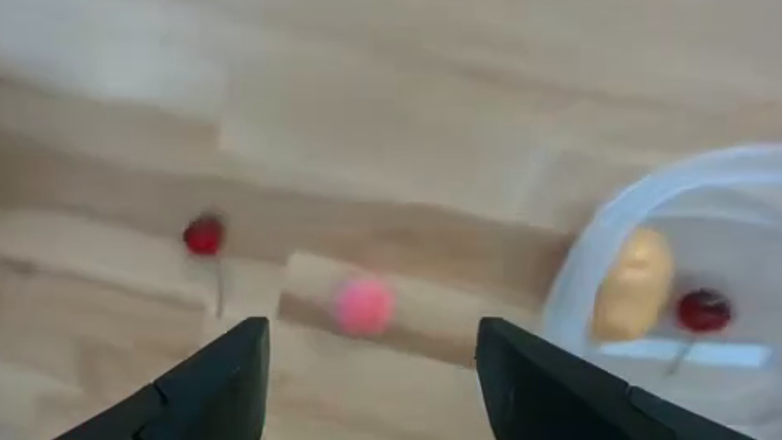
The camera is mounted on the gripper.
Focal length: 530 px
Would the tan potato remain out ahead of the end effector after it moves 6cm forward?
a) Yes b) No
a
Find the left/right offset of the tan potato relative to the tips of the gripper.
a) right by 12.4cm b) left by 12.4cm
a
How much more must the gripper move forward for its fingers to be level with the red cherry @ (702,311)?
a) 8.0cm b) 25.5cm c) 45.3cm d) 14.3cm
d
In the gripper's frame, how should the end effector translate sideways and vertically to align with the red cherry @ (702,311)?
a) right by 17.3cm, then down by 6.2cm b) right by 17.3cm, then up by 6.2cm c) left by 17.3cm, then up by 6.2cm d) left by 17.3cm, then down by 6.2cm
a
